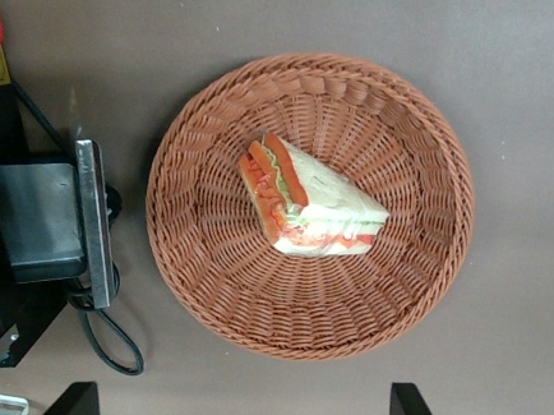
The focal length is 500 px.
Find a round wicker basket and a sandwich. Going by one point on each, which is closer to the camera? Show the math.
Round wicker basket: at (208, 135), depth ≈ 44.9 cm
Sandwich: at (308, 203), depth ≈ 35.5 cm
Compare the depths: 35.5 < 44.9
Answer: sandwich
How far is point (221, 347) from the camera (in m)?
0.566
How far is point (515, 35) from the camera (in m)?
0.435
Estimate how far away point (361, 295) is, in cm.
51.8
